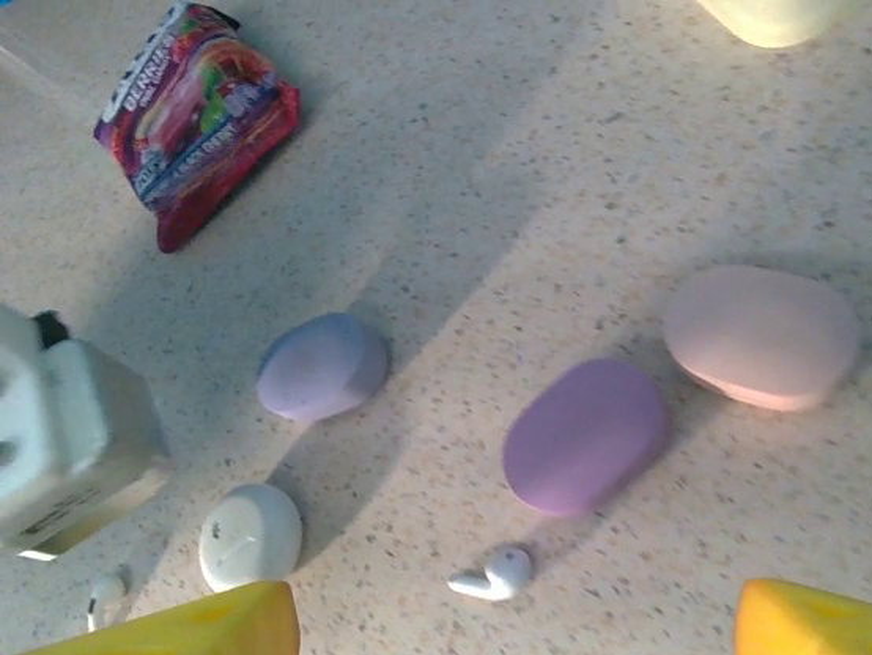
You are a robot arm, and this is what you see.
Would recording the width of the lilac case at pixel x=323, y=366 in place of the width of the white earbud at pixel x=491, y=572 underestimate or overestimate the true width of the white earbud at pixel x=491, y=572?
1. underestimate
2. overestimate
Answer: 2. overestimate
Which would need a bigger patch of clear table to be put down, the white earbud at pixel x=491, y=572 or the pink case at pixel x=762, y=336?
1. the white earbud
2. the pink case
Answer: 2. the pink case
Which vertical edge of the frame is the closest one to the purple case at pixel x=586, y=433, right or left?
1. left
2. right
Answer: 2. right
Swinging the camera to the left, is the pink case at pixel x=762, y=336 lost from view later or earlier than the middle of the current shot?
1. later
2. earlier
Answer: 2. earlier
